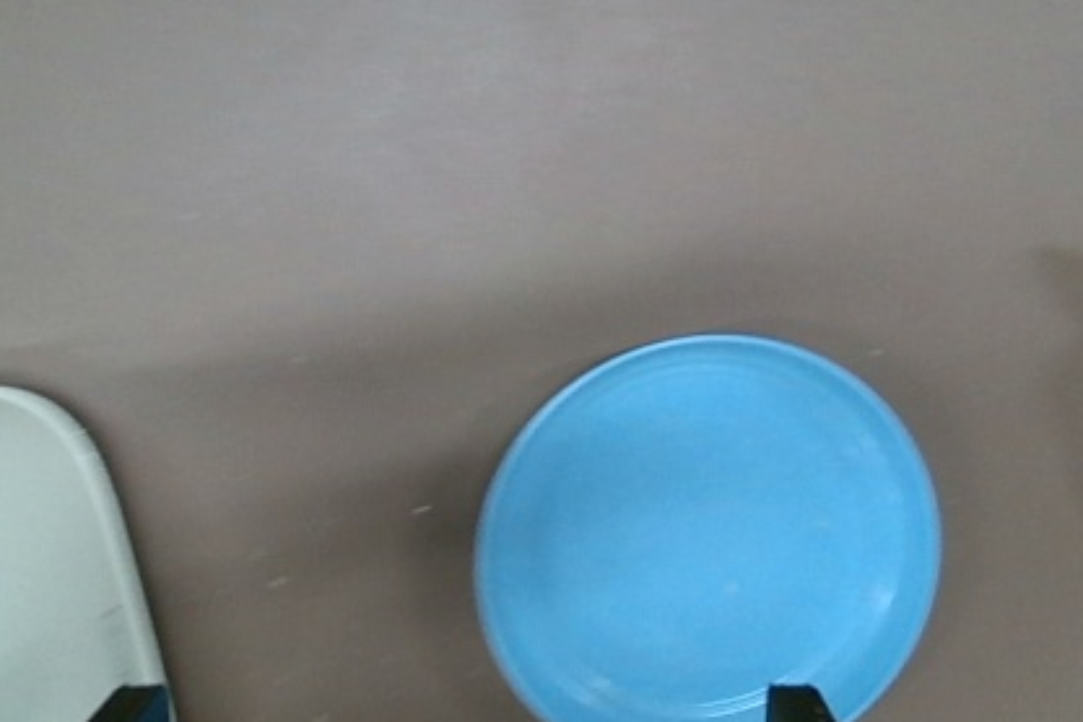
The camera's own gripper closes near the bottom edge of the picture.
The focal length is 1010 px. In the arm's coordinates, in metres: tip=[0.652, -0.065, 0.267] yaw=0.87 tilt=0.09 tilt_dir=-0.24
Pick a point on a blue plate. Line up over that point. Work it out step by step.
Blue plate: pixel (710, 523)
Where the gripper would land: (486, 362)
Offset right in the image ≈ 0.097 m
Offset up in the image ≈ -0.075 m
Image right, in the arm's axes = (cos(yaw), sin(yaw)) = (cos(0.87), sin(0.87)) = (0.645, 0.764)
Image up, in the arm's axes = (-sin(yaw), cos(yaw)) = (-0.764, 0.645)
Move = offset right · image right + offset up · image up = 0.097 · (0.645, 0.764) + (-0.075) · (-0.764, 0.645) = (0.120, 0.026) m
Goal = tip + move = (0.652, -0.065) + (0.120, 0.026) = (0.772, -0.039) m
Length of the move = √(0.120² + 0.026²) = 0.123 m
Already lined up (within 0.02 m)? 0.123 ≥ 0.02, so no
